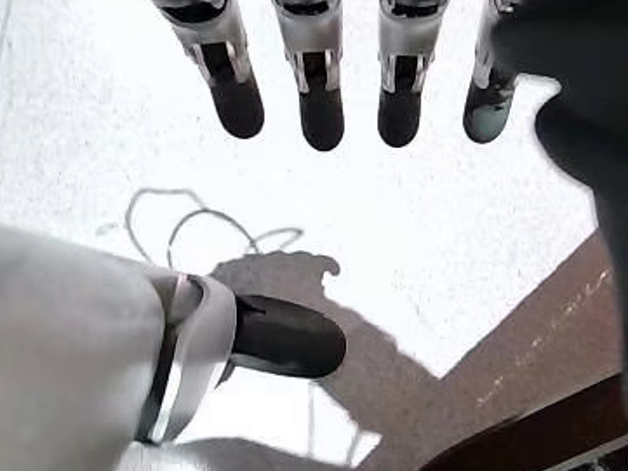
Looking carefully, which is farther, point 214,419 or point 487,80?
point 214,419

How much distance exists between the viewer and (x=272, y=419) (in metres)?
0.493

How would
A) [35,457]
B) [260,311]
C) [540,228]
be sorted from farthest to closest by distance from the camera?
[540,228] → [260,311] → [35,457]

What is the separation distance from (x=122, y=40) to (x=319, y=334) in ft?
1.083

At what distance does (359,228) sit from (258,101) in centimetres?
37.6

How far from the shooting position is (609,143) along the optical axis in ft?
0.198

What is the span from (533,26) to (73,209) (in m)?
0.500

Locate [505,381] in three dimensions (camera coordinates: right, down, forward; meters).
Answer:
(0.192, 0.147, 0.529)

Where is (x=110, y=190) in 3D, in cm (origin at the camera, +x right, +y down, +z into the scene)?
(-18.5, -4.0, 50.9)

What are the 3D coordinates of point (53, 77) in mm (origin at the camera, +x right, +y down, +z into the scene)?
(-236, -141, 519)

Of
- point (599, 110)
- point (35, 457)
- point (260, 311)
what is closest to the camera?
point (599, 110)

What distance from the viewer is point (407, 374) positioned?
0.517m

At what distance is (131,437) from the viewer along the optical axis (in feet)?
0.666

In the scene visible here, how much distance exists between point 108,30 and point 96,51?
0.024 meters

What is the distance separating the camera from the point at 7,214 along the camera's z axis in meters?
0.490

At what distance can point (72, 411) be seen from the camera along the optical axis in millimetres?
160

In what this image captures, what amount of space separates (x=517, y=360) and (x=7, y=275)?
19.67 inches

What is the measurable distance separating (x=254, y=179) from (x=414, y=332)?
0.216 m

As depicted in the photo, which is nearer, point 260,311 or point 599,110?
point 599,110

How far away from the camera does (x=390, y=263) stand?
0.535 meters

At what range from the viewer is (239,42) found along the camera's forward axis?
0.481 feet

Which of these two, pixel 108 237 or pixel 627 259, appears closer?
pixel 627 259

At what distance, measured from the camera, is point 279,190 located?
534 millimetres
